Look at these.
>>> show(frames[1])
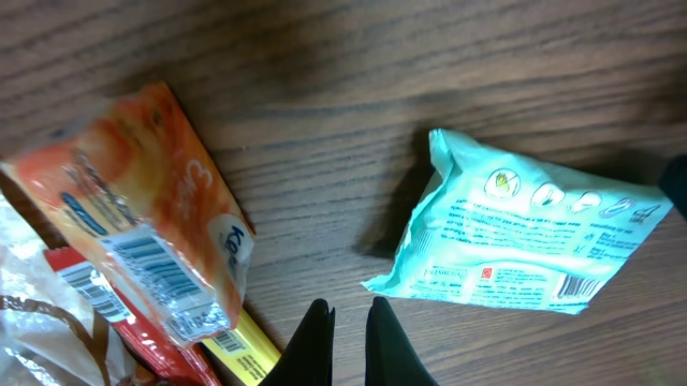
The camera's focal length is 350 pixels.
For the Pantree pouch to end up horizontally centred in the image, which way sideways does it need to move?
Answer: left
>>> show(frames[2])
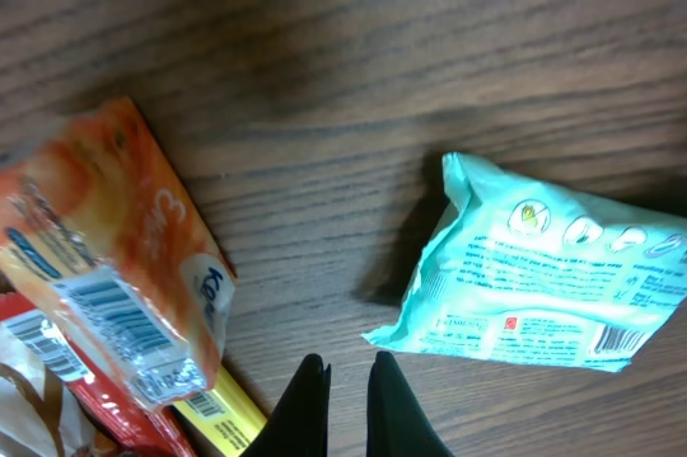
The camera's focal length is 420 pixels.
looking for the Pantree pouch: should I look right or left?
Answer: right
